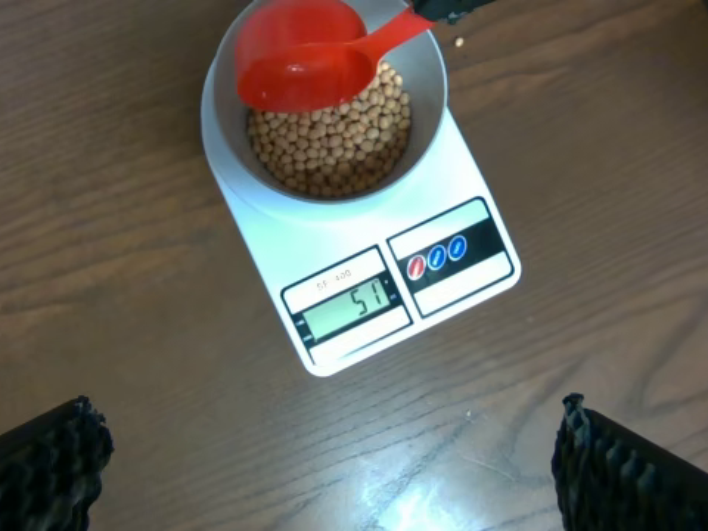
Q: If I drew a straight line from the point at (577,427) to the point at (438,227), how long would it be? Use cm. Format: JSON
A: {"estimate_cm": 21.5}
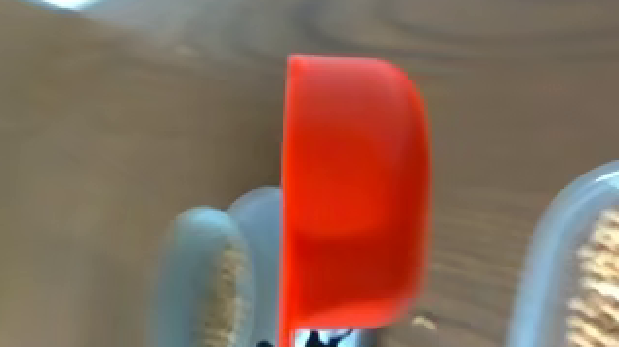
Q: If I drew a straight line from the point at (65,310) to the point at (555,287), how long would it be? Use cm. Format: JSON
A: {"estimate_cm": 69.2}
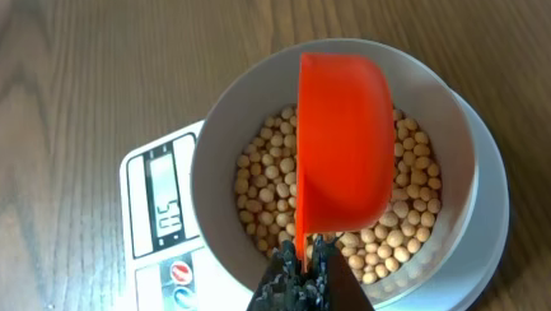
Q: If I drew a straight line from the point at (59,0) to the point at (75,291), how long would it be? Use cm. Format: JSON
A: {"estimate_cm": 26.8}
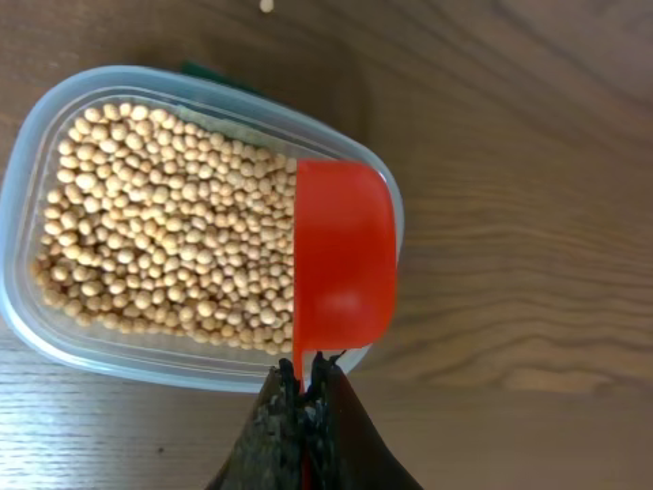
Q: If I drew a straight line from the point at (222,267) to the point at (540,471), how long would it be? Use cm. Format: JSON
A: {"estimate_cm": 34.6}
